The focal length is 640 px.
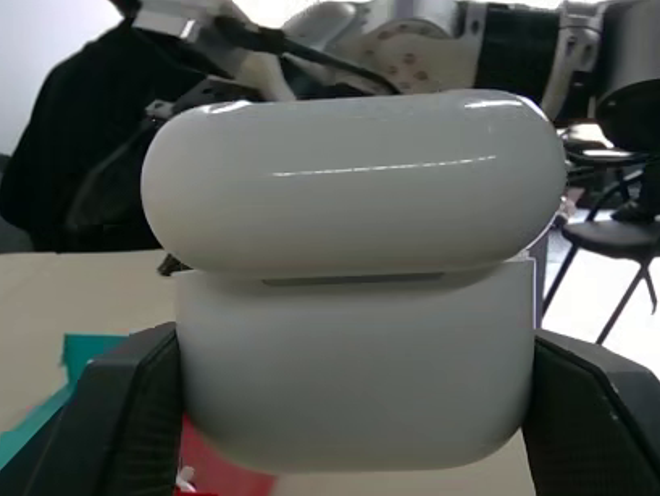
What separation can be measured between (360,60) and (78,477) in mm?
326

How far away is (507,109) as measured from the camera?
8.4 centimetres

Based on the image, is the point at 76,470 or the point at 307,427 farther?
the point at 307,427

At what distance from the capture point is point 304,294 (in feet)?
0.285

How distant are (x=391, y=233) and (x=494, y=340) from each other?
0.021 metres

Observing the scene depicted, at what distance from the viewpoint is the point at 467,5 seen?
35.2cm

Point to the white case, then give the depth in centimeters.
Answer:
(350, 288), 8.7 centimeters

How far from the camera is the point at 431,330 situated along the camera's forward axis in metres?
0.085

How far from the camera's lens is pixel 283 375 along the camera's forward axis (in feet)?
0.282

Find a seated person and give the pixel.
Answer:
[123, 94]

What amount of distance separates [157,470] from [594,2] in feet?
1.150

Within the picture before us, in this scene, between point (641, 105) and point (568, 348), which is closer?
point (568, 348)

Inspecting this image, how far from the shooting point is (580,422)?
77 millimetres

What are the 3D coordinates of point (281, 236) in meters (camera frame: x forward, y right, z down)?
(0.081, -0.006, -0.001)

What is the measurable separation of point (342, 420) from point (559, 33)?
311 millimetres

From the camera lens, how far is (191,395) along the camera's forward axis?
0.293ft

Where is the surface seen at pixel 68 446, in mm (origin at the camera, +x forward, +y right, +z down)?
(64, -28, 21)

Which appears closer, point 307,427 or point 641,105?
point 307,427

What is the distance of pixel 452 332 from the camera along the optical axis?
84 millimetres
